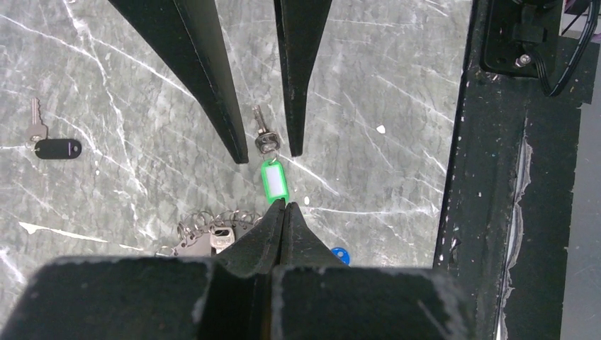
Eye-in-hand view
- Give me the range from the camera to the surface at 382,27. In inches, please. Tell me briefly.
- Depth: 13 inches.
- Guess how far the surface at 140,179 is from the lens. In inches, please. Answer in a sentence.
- That's 13 inches.
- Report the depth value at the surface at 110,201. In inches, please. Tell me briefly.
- About 13 inches.
